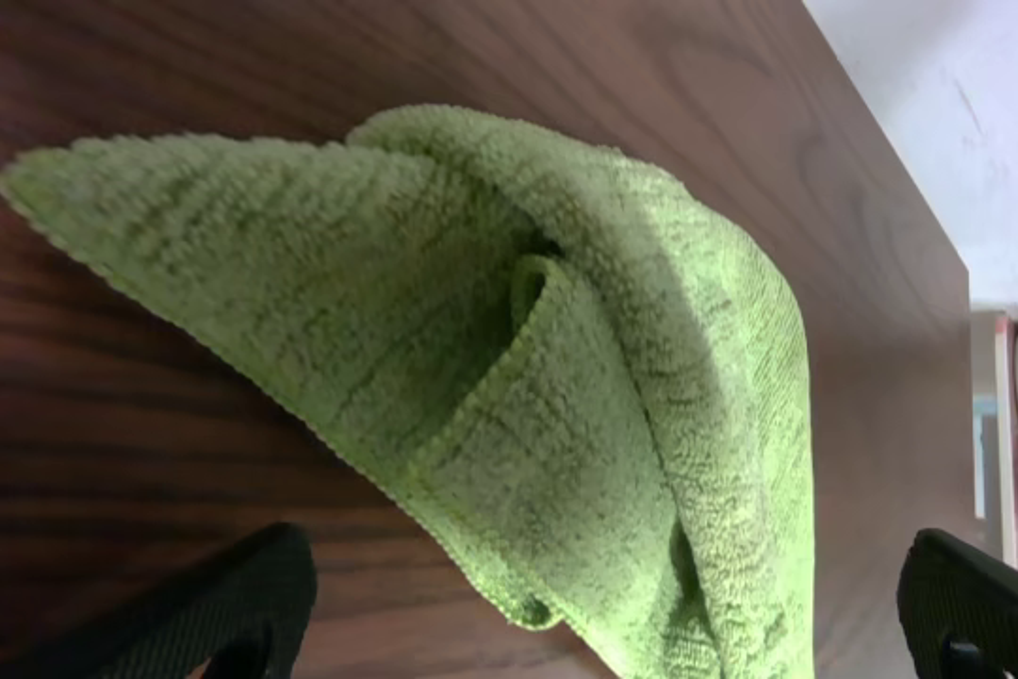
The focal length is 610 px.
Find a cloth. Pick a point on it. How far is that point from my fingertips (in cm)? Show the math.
Where the fingertips would meet: pixel (594, 557), depth ≈ 9.5 cm
Cloth: pixel (468, 283), depth ≈ 11.9 cm
Ahead = object depth - fingertip depth = 11.9 - 9.5 = 2.4 cm
Right of the fingertips ≈ -2.5 cm
Down from the fingertips ≈ -4.5 cm
Total distance = √(ahead² + right² + down²) = √(2.4² + (-2.5)² + (-4.5)²) = 5.7 cm
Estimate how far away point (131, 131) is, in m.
0.093
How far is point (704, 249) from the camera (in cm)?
16.2
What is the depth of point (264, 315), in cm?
9.4
